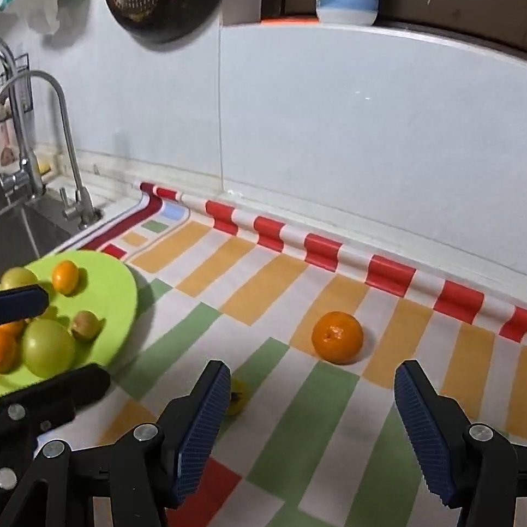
[request] Is the orange at pixel (336, 337) small enough across to fit a 2 centimetres opening?
[reply] no
[request] Depth comparison between the orange at pixel (336, 337) and the tap at pixel (82, 209): which is farther? Reply in plain English.
[reply] Looking at the orange at pixel (336, 337) and the tap at pixel (82, 209), the one further back is the tap.
[request] Between the tap at pixel (82, 209) and the orange at pixel (336, 337), what's the distance? Reply in plain English.
[reply] distance from the tap at pixel (82, 209) to the orange at pixel (336, 337) is roughly 43.1 centimetres
